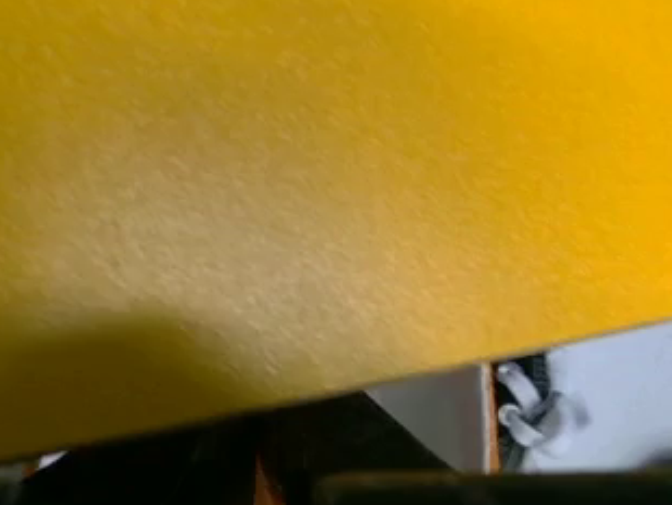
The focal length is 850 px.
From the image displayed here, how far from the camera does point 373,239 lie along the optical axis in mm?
70

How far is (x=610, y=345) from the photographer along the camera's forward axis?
489 mm

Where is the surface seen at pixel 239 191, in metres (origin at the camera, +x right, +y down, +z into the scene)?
(-0.008, -0.005, 0.066)

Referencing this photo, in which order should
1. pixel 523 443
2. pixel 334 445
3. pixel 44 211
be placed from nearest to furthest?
pixel 44 211
pixel 334 445
pixel 523 443

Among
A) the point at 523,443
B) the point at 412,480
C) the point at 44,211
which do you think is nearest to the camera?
the point at 412,480

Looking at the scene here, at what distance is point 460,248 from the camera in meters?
0.073

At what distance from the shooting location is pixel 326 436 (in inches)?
3.54

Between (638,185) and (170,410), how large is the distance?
0.157 feet

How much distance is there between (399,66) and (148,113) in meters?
0.021

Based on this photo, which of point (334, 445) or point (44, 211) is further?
point (334, 445)

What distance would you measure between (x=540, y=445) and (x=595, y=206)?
0.291 m

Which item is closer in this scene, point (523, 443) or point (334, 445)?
point (334, 445)

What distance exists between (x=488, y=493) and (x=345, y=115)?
1.56 inches

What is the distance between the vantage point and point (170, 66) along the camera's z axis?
0.063m

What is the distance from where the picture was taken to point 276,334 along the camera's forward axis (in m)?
0.068

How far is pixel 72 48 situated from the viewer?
0.200 ft

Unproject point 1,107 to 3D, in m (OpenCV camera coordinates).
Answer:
(-0.024, -0.010, 0.060)

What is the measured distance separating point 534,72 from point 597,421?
17.54 inches

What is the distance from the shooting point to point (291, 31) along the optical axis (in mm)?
66

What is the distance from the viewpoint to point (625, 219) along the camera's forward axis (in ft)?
0.264

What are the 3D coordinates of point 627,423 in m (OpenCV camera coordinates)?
(0.170, 0.100, 0.501)
